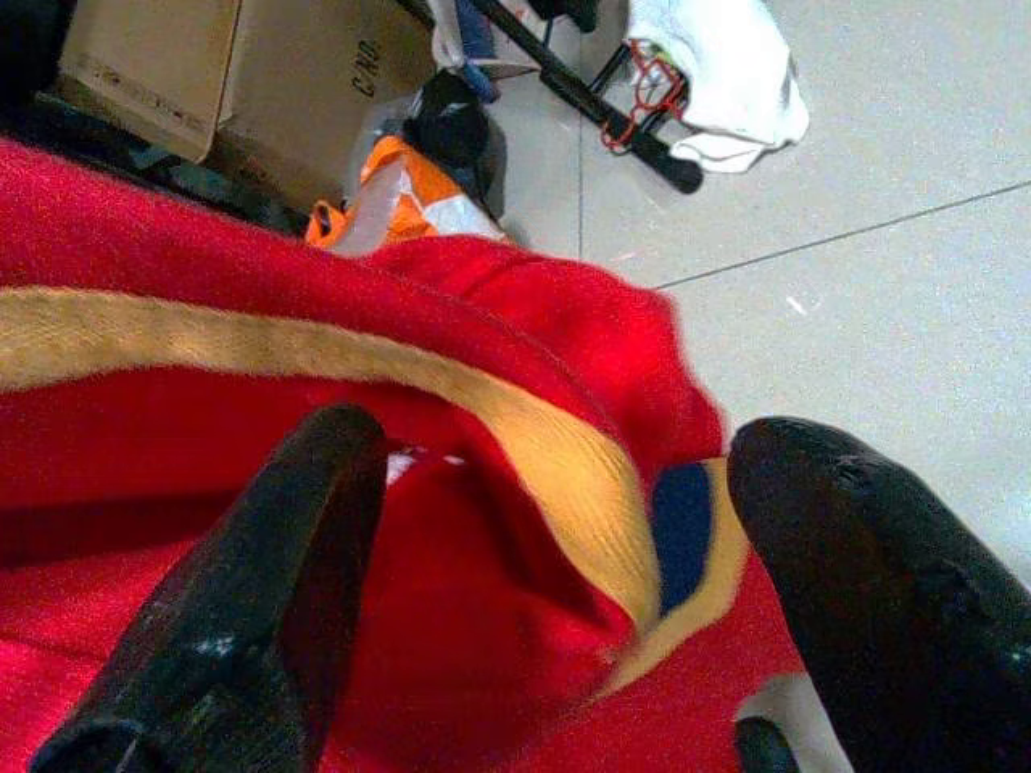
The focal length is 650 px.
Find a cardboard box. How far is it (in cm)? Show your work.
Position in the image: (260, 89)
Edge pixels: (74, 104), (379, 104)
Apparent span = 379 - 74 = 305 px
Physical span: about 44.9 cm
Depth = focal length * physical span / apparent span = 650 * 44.9 / 305 = 95.7 cm
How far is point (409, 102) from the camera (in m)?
1.13
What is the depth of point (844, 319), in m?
0.69
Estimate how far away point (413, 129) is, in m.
1.07
